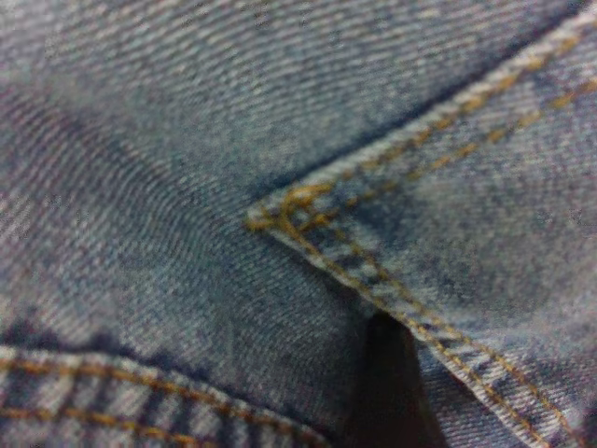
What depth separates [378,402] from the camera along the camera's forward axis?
0.091 metres

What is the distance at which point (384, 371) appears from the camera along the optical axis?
100mm

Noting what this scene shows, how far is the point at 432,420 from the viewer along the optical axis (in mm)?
86

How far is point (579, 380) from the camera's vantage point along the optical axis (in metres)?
0.119
